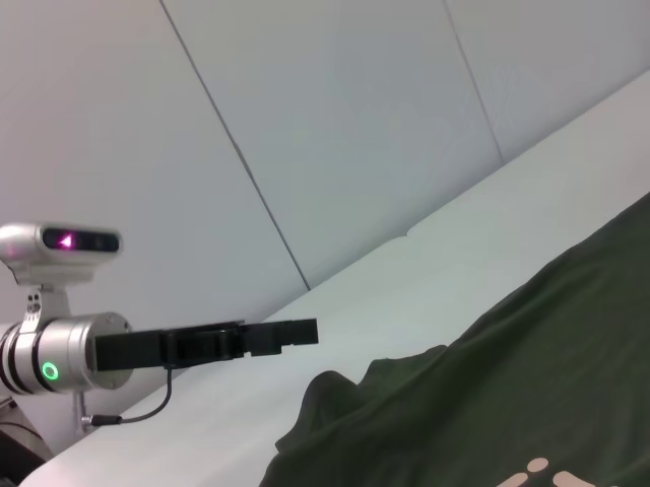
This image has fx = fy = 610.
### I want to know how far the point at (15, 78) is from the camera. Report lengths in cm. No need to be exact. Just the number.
70

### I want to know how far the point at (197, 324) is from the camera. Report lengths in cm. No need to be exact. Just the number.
84

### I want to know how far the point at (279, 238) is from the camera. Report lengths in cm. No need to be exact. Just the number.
87

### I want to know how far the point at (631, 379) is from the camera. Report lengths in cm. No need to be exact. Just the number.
42

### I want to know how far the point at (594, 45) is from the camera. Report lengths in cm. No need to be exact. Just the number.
102

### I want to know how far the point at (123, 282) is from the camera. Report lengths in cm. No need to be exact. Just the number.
79

